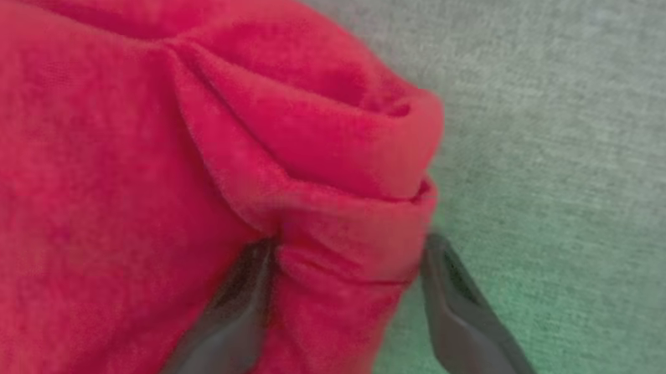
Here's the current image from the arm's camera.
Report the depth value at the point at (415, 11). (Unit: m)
0.102 m
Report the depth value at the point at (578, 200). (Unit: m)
0.100 m
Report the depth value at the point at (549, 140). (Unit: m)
0.100 m
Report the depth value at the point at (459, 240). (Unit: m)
0.104 m
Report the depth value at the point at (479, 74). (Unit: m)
0.101 m
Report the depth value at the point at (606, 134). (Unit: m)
0.098 m
